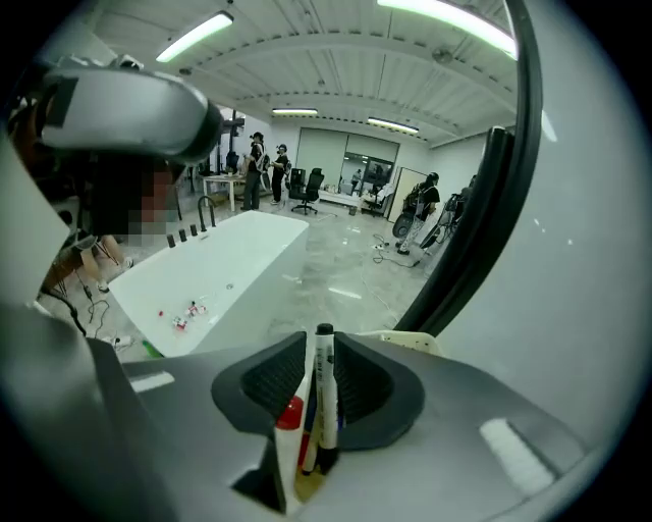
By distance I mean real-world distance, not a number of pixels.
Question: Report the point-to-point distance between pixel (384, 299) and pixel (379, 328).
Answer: They're about 0.4 m apart.

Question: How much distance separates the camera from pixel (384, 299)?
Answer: I'd say 1.6 m.

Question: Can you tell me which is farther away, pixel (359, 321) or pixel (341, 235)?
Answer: The farther one is pixel (341, 235).

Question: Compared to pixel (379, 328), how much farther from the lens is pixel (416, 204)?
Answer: Pixel (416, 204) sits 1.3 m further back.

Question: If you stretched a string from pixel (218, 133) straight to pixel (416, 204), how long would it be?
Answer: Estimated: 3.3 m.

